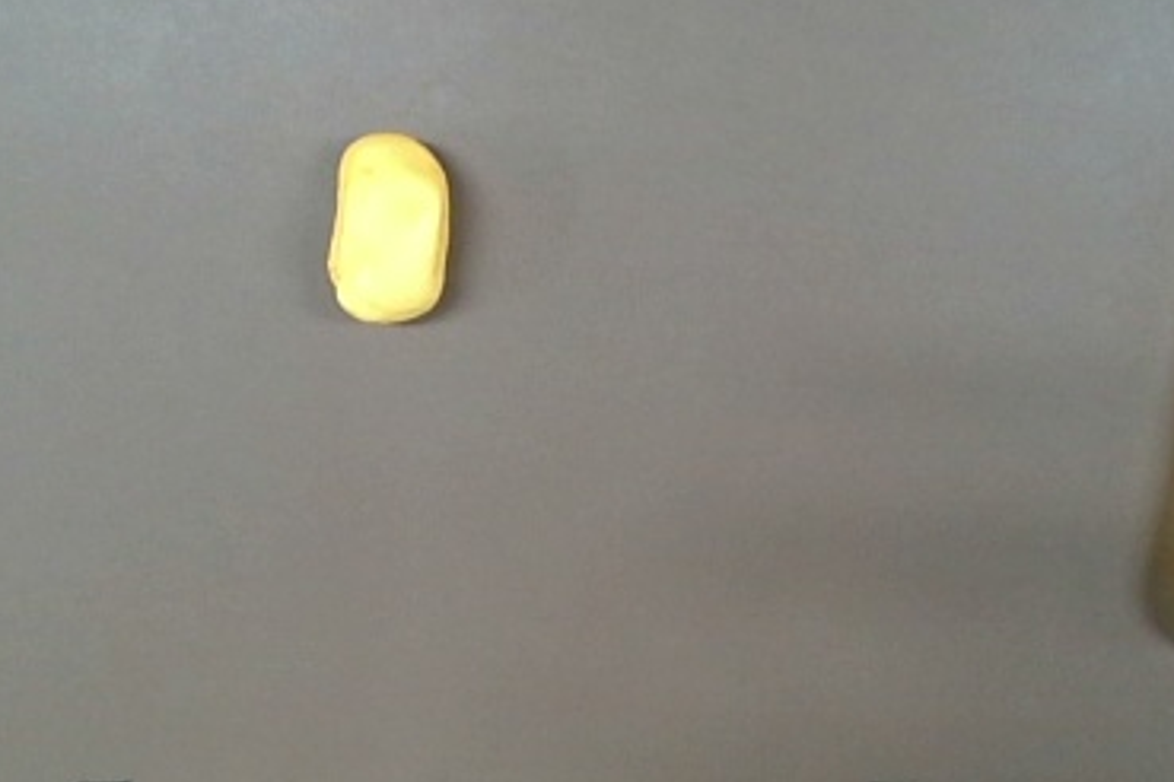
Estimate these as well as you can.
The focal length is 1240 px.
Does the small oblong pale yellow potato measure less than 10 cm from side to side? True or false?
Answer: true
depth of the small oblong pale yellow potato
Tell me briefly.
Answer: Close to 60.0 cm.
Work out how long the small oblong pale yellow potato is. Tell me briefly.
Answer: Roughly 9.2 cm at its longest.
